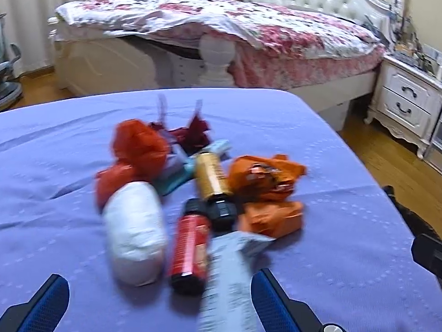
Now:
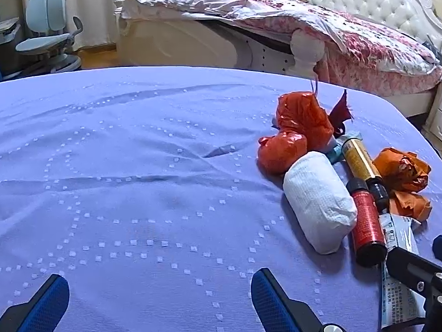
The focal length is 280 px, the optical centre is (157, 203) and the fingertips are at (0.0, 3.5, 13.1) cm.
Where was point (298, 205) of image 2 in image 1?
[109, 240]
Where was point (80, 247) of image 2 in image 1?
out of view
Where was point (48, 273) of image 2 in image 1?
out of view
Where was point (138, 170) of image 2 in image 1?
out of view
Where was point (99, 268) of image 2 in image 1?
out of view
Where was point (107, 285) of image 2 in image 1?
out of view
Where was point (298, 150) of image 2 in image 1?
[122, 183]
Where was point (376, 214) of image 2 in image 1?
[203, 239]
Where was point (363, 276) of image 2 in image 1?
[183, 306]
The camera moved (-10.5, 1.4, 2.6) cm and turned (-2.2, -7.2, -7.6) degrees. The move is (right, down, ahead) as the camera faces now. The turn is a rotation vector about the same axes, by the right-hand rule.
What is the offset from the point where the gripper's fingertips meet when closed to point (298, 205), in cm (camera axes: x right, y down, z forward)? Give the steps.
Match in image 1: (109, 240)
Lens distortion: too large to triangulate
Depth by eye: about 16.7 cm
Right of the camera: about 9.3 cm
Down from the camera: about 0.1 cm
From the fingertips = (right, down, depth) - fingertips = (9.3, 0.1, 16.7) - (0.0, 3.5, 13.1) = (9.3, -3.4, 3.6) cm
Is that point where the fingertips would close? no
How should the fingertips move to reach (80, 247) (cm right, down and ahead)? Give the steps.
Match in image 1: out of view, so can't triangulate
Depth by eye: about 16.9 cm
Right of the camera: about -4.8 cm
Down from the camera: about 2.7 cm
From the fingertips = (right, down, depth) - fingertips = (-4.8, 2.7, 16.9) - (0.0, 3.5, 13.1) = (-4.8, -0.8, 3.8) cm
Is that point where the fingertips would close? no
